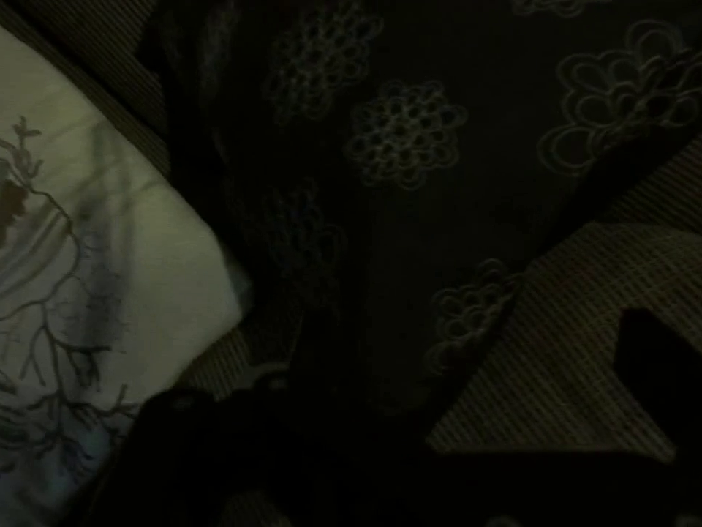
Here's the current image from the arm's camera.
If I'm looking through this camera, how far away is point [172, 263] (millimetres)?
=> 407 millimetres
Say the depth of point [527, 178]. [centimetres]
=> 21.1 centimetres
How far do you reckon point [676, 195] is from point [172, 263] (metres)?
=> 0.371 metres
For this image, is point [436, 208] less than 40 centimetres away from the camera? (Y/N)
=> Y
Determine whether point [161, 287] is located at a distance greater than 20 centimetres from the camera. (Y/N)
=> Y
